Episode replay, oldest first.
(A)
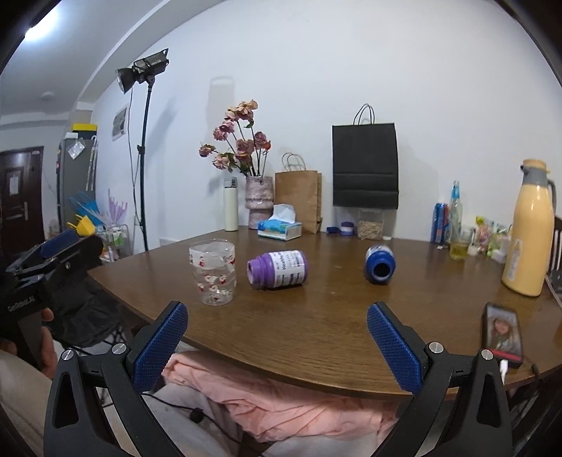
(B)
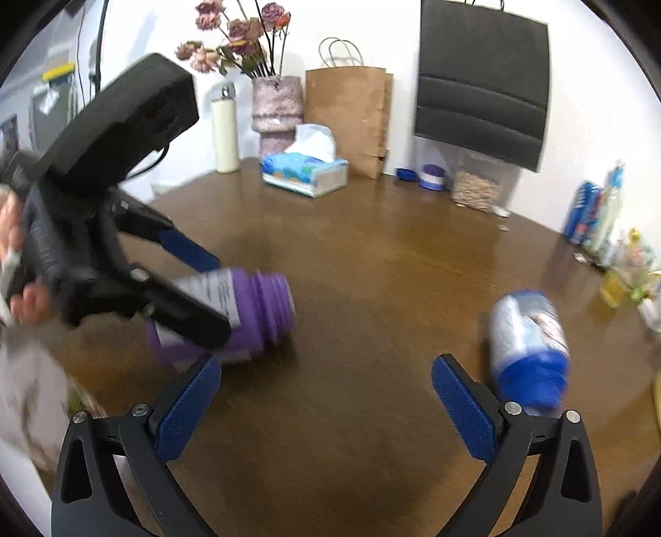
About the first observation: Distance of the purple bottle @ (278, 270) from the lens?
362 mm
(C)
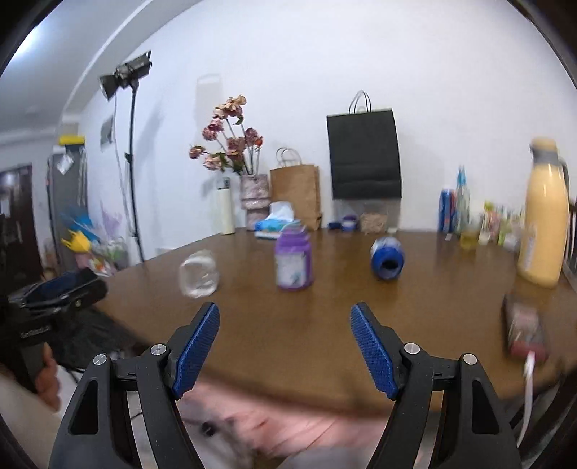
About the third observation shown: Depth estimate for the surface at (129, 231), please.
1546 mm
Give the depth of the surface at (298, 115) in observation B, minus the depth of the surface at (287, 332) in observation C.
267 mm
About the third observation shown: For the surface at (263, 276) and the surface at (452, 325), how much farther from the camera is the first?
228 mm
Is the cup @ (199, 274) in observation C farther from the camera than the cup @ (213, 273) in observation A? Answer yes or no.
Yes
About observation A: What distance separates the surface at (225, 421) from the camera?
262 mm
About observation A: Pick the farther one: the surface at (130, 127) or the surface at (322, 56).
The surface at (130, 127)
